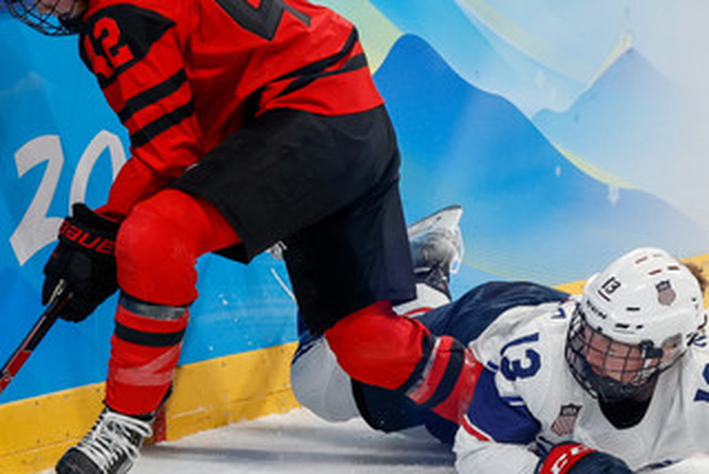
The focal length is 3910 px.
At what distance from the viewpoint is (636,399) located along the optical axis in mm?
6989

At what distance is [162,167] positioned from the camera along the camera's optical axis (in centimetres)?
704

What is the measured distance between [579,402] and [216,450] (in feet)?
4.85

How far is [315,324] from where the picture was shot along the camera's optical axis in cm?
753

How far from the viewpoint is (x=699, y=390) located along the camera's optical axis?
6954mm

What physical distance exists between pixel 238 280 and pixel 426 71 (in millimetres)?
1042

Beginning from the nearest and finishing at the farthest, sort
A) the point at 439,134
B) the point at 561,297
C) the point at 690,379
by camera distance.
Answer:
the point at 690,379
the point at 561,297
the point at 439,134

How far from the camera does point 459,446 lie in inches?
284

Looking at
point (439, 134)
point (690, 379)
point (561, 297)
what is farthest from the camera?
point (439, 134)

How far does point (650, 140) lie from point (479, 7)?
47.9 inches

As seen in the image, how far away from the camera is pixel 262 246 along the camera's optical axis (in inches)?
279

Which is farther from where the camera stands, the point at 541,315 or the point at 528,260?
the point at 528,260

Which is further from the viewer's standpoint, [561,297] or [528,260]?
[528,260]

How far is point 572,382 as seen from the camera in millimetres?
7051

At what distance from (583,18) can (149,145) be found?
12.7 ft

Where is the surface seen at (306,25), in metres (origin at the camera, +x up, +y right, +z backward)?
(0.40, -0.09, -7.31)

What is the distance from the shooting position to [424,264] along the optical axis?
8.99m

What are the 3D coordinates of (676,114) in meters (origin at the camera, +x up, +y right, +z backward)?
(0.36, 0.93, -11.31)

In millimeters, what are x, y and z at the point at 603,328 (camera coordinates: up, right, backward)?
(-156, 424, -6642)

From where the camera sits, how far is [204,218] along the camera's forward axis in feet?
23.0

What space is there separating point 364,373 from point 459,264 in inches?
81.6

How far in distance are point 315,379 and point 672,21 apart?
332 cm
